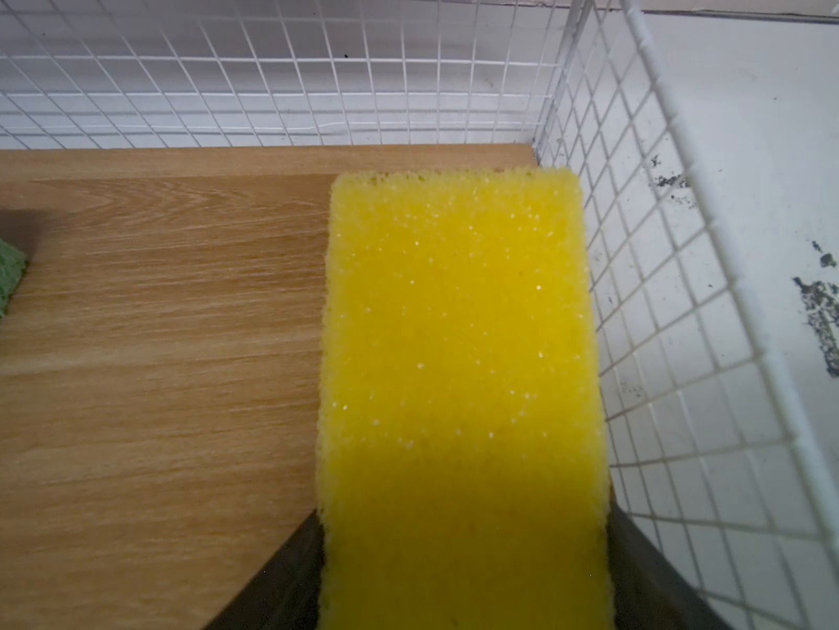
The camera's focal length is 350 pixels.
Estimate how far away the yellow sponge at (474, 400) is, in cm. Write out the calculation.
True size ≈ 6.3 cm
Edges: (321, 404), (598, 398)
Apparent size = √((598 - 321)² + (404 - 398)²) = 277 px
Distance from the camera = focal length × true size / apparent size = 350 × 6.3 / 277 = 8.0 cm
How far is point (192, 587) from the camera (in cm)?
9.5
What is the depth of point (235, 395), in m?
0.115
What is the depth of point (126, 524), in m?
0.099
